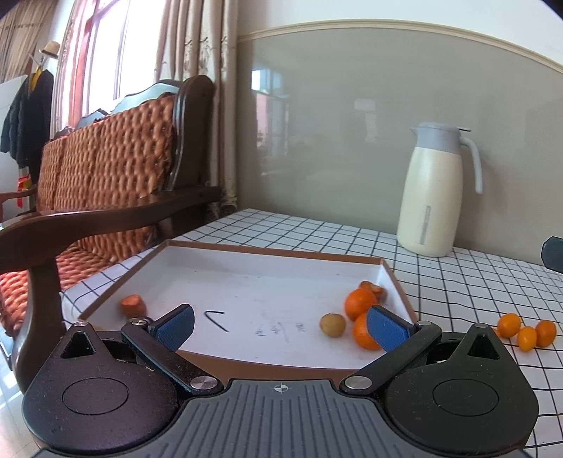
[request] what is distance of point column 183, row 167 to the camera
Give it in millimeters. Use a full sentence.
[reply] Point column 183, row 167 sits 645 mm from the camera.
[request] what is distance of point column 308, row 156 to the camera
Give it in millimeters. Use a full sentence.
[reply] Point column 308, row 156 lies at roughly 673 mm from the camera.
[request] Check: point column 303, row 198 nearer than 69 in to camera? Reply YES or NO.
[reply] YES
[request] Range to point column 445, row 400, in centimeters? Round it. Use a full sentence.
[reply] Relative to the camera, point column 445, row 400 sits at a depth of 5 cm.
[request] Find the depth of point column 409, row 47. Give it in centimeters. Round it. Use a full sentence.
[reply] Looking through the camera, point column 409, row 47 is about 46 cm away.
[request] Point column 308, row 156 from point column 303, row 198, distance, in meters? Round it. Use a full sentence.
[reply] The actual distance between point column 308, row 156 and point column 303, row 198 is close to 0.12 m.
